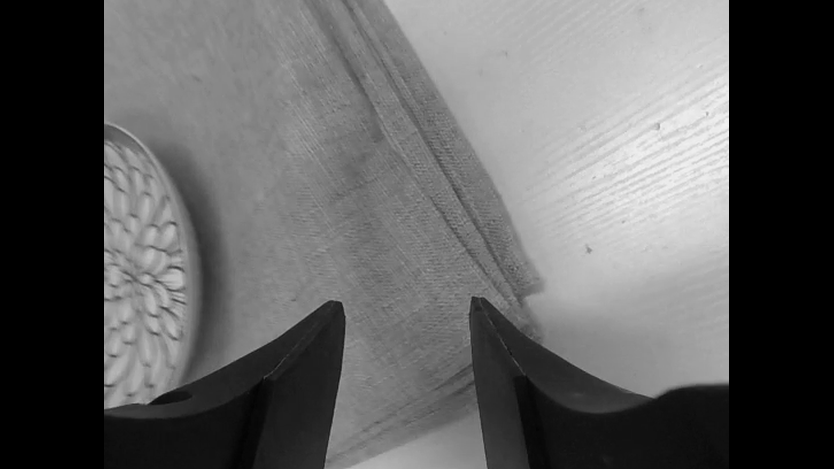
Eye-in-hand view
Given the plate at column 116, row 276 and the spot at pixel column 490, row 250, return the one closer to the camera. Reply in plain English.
Should be the spot at pixel column 490, row 250.
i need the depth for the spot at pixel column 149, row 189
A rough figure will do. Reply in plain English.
The spot at pixel column 149, row 189 sits about 0.30m away.
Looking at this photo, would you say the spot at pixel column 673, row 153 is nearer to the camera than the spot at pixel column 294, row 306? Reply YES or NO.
YES
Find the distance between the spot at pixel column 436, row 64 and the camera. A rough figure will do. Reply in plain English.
It's 0.22m away.
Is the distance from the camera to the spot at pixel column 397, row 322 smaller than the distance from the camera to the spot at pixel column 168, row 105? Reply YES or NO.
YES
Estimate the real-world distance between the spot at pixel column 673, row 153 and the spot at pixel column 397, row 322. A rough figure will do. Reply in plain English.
Roughly 0.13m.
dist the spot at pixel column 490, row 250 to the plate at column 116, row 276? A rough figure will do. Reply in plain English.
I get 0.28m.
